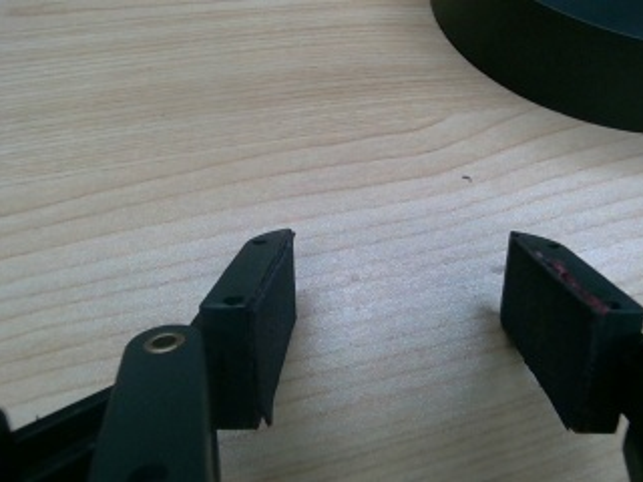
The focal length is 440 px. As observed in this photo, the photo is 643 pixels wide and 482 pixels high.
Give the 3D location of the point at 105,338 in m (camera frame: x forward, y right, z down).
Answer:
(0.109, -0.052, 0.024)

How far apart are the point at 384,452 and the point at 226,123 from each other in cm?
10.8

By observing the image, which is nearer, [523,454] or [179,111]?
[523,454]

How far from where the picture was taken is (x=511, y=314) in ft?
0.302

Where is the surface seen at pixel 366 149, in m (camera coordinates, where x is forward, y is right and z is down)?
(0.135, 0.014, -0.028)

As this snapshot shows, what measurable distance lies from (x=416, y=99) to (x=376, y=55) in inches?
1.05

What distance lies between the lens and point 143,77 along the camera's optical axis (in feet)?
0.520

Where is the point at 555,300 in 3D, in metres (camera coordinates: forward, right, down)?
(0.072, 0.040, 0.010)

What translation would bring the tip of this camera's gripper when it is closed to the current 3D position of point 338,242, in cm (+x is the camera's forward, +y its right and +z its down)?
(0.7, -1.4, -0.7)

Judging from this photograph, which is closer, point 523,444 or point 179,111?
point 523,444

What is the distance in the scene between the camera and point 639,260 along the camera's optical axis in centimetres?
10.9

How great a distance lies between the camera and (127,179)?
135mm

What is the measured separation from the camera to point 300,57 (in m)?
0.159

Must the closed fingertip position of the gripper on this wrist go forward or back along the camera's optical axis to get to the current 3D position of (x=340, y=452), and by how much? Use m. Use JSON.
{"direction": "back", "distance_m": 0.020}

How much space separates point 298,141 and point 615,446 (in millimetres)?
115

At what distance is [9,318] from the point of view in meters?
0.114

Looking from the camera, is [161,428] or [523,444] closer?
[161,428]

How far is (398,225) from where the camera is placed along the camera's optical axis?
0.395 feet

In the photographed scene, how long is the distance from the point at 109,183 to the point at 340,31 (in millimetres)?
100

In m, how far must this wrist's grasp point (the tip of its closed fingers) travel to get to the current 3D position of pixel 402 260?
0.004

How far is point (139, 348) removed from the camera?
6.4cm

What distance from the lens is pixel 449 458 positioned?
90 millimetres

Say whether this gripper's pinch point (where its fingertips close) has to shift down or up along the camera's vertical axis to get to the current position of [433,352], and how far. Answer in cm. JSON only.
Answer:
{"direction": "down", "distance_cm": 1.9}

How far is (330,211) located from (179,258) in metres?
0.042

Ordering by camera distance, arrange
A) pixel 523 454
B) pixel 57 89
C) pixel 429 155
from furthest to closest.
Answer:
pixel 57 89
pixel 429 155
pixel 523 454

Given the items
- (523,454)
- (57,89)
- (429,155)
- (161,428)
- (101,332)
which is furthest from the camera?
(57,89)
